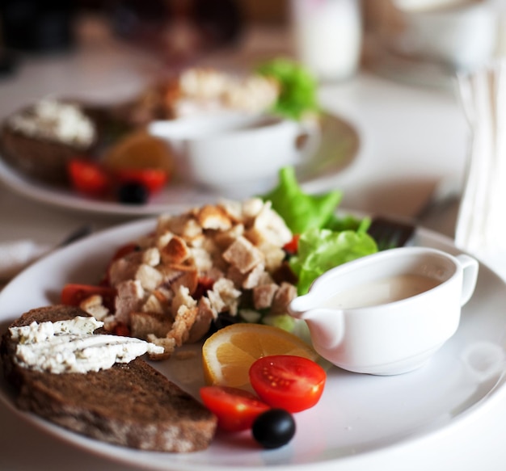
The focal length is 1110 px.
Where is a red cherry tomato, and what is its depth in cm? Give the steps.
Pixel: (288, 381)
Edges: (249, 372), (322, 388)
Apparent size = √((322 − 249)² + (388 − 372)²) = 75 px
Physical size ≈ 3.6 cm
Depth = focal length × physical size ÷ apparent size = 1110 × 3.6 ÷ 75 = 53.3 cm
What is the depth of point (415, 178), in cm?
85.0
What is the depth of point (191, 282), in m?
0.604
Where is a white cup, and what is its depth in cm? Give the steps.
Pixel: (390, 320)
Edges: (309, 331), (476, 279)
Apparent size = √((476 − 309)² + (331 − 279)²) = 175 px
Physical size ≈ 8.5 cm
Depth = focal length × physical size ÷ apparent size = 1110 × 8.5 ÷ 175 = 53.9 cm
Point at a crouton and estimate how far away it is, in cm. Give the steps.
Pixel: (149, 324)
Edges: (130, 324), (171, 325)
Apparent size = √((171 − 130)² + (325 − 324)²) = 41 px
Physical size ≈ 2.2 cm
Depth = focal length × physical size ÷ apparent size = 1110 × 2.2 ÷ 41 = 59.6 cm
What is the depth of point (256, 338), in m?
0.572
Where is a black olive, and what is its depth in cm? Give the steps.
Pixel: (274, 428)
Edges: (253, 437), (294, 420)
Apparent size = √((294 − 253)² + (437 − 420)²) = 44 px
Physical size ≈ 2.0 cm
Depth = focal length × physical size ÷ apparent size = 1110 × 2.0 ÷ 44 = 50.5 cm
